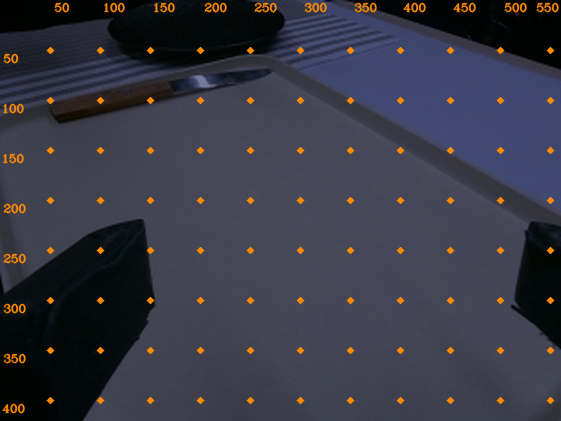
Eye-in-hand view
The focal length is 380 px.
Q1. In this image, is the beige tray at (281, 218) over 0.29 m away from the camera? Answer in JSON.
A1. {"estimate": false}

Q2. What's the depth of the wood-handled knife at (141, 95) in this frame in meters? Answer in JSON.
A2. {"estimate_m": 0.342}

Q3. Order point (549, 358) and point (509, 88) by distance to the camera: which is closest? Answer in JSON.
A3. {"estimate": "point (549, 358)"}

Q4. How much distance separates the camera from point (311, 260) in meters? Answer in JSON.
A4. {"estimate_m": 0.209}

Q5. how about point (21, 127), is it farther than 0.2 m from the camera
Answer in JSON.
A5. {"estimate": true}

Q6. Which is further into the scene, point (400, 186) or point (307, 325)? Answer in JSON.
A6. {"estimate": "point (400, 186)"}

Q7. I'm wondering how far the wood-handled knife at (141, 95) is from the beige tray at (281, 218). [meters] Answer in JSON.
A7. {"estimate_m": 0.195}

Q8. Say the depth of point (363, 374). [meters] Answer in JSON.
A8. {"estimate_m": 0.162}

